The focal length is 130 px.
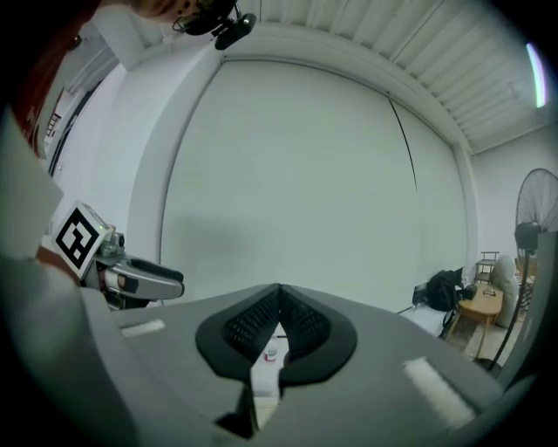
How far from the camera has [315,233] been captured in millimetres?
651

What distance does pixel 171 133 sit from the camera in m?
0.533

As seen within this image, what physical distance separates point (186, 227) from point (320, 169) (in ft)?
2.516

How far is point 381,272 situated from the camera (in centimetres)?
68.9

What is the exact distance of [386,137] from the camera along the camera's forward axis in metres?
0.764

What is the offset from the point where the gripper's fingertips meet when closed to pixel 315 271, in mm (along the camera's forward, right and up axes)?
(532, 181, -206)

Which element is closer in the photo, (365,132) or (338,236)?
(338,236)

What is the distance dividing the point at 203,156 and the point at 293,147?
492 mm

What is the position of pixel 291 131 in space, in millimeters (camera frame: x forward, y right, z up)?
(670, 60, 511)

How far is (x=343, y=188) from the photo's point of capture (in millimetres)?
684

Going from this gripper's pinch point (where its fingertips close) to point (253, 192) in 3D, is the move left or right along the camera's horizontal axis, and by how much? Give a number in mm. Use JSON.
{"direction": "left", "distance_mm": 129}

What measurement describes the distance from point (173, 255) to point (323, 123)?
1151 mm

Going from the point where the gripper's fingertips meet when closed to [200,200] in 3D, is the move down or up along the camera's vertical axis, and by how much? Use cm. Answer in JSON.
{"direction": "up", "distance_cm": 15.5}

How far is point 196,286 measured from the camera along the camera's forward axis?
22.30 inches

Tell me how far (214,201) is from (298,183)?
0.434 meters

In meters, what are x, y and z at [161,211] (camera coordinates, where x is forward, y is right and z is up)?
(0.572, -0.651, 0.048)

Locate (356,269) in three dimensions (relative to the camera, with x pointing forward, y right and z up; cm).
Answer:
(66.7, 42.8, -27.8)

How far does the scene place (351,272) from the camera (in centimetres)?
66.3

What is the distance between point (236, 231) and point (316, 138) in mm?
686

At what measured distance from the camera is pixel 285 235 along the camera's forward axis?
63.3 centimetres

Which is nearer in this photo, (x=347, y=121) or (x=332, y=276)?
(x=332, y=276)

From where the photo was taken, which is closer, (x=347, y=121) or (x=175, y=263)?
(x=175, y=263)

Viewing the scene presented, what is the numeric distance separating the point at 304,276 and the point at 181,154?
0.952m

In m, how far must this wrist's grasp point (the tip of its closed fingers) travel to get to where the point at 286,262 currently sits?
0.542

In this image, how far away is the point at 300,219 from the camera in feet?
2.119
